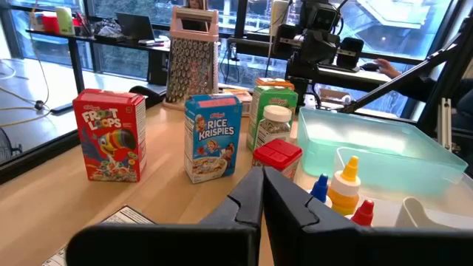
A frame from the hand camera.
Question: Determine where the red-lidded jar lies with respect to the gripper's fingertips, reporting x, y, z in inches with camera axes x right, y down, z forward.
Answer: (1.6, 0.2, 7.8)

